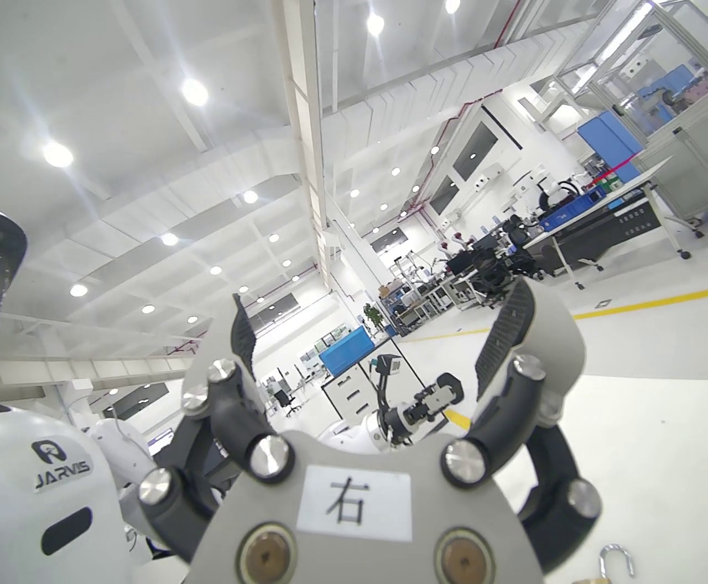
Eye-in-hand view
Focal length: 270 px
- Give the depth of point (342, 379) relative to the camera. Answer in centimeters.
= 217.6
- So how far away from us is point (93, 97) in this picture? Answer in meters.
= 2.120
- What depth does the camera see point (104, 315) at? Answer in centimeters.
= 456.2
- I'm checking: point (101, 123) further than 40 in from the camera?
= Yep
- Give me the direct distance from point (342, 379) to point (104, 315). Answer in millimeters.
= 5140
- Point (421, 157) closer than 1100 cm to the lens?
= Yep
